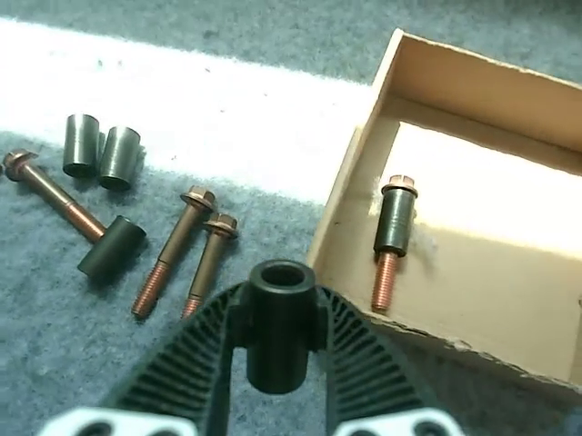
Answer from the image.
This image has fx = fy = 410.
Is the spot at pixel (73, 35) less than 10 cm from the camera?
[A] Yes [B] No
B
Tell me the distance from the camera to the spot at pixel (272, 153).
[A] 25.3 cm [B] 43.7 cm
A
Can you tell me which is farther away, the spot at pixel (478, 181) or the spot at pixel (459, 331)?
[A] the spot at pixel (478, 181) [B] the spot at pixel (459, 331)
A
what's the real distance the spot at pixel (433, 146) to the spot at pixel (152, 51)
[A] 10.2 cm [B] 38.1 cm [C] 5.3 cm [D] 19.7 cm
D
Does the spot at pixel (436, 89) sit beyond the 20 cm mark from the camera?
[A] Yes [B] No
A
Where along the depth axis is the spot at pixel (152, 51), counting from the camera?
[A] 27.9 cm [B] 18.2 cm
A
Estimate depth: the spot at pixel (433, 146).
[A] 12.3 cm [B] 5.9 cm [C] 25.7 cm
C
